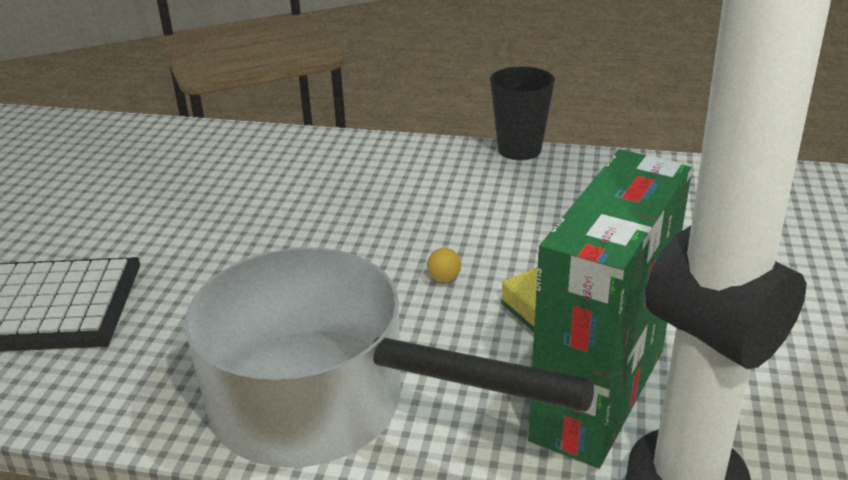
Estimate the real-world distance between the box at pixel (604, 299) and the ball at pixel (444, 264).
Approximately 0.290 m
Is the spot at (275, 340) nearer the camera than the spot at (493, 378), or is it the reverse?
The spot at (493, 378)
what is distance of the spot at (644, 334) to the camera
Approximately 0.700 m
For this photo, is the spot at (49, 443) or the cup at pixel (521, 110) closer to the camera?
The spot at (49, 443)
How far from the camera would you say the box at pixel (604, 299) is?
Approximately 0.600 m
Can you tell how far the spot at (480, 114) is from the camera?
Approximately 3.110 m
